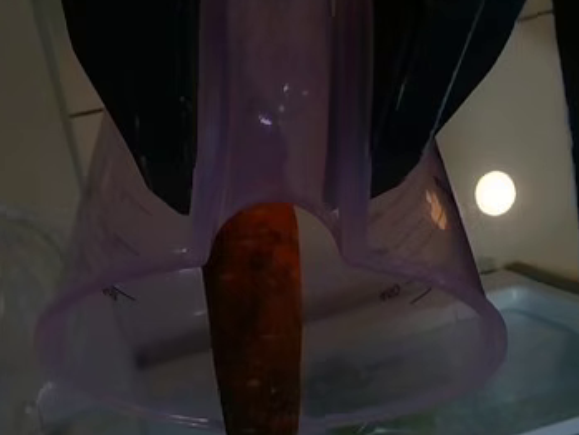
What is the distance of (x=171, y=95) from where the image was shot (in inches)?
3.12

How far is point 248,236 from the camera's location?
96 millimetres

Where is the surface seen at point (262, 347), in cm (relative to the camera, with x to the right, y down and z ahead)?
(-0.4, 2.0, 10.0)

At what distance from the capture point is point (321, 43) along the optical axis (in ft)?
0.305

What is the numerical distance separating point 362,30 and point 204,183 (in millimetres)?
29

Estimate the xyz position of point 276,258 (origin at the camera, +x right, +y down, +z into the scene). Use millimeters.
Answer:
(-2, 6, 98)

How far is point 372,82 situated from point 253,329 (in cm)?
4.0

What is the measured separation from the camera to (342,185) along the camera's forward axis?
94 millimetres

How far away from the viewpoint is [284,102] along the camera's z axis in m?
0.091

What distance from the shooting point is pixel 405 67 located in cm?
8.1

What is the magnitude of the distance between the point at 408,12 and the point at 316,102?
0.019m

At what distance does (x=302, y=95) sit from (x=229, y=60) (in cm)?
1.1

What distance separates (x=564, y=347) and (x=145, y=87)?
54.1 cm

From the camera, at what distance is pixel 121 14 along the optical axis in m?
0.072

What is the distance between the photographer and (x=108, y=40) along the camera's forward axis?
74mm

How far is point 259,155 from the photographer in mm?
91

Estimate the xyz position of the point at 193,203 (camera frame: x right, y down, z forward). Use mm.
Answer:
(-14, -2, 94)
